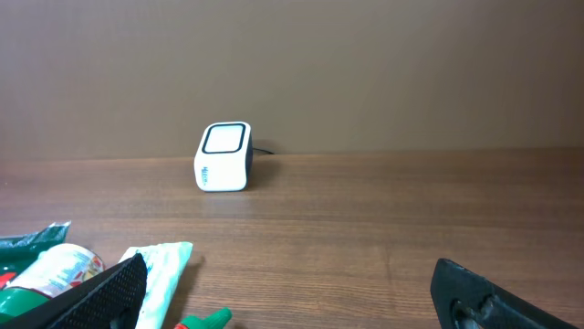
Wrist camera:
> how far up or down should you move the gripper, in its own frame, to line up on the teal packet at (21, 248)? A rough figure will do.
18cm down
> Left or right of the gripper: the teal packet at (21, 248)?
left
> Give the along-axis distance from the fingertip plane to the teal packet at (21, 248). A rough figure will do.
22cm
